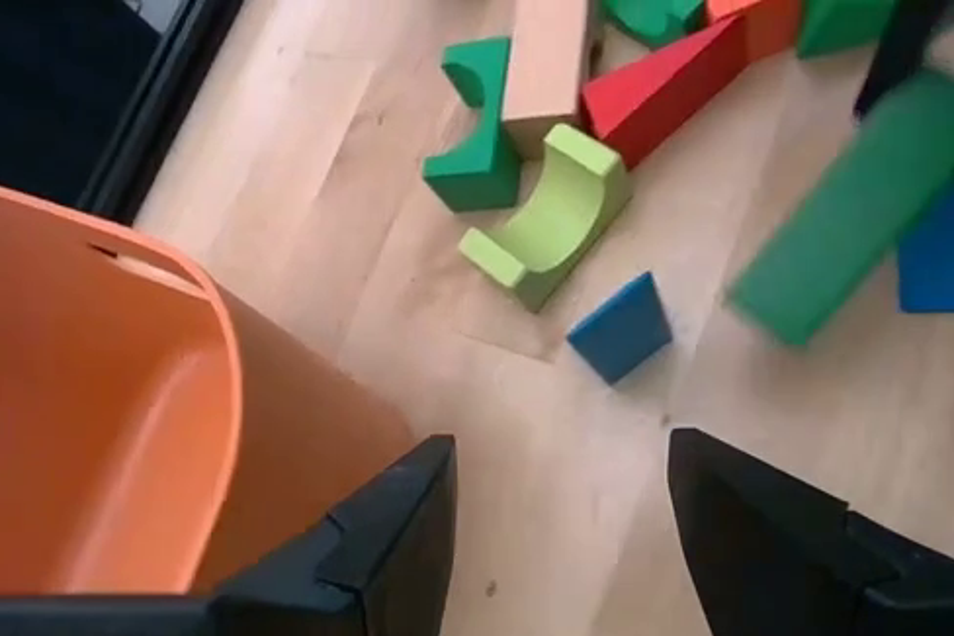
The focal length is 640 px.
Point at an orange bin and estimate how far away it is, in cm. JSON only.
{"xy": [151, 437], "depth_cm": 29.2}
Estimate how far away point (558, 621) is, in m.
0.21
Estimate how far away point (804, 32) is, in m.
0.23
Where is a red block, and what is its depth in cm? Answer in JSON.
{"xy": [646, 96], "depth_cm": 22.0}
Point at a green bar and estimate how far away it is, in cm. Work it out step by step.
Location: (929, 124)
Edges: (827, 171), (904, 233)
Size in the image = √((904 − 827)² + (233 − 171)²) = 99 px
Physical size ≈ 2.4 cm
Depth = focal length × physical size / size in the image = 640 × 2.4 / 99 = 15.5 cm
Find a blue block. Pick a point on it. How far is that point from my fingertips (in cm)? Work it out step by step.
Where the fingertips would meet: at (556, 469), depth ≈ 11.0 cm
Blue block: at (620, 333), depth ≈ 19.3 cm
Ahead = object depth − fingertip depth = 19.3 − 11.0 = 8.3 cm
Right of the fingertips ≈ 2.7 cm
Down from the fingertips ≈ -2.7 cm
Distance = √(ahead² + right² + down²) = √(8.3² + 2.7² + (-2.7)²) = 9.1 cm
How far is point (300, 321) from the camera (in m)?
0.28
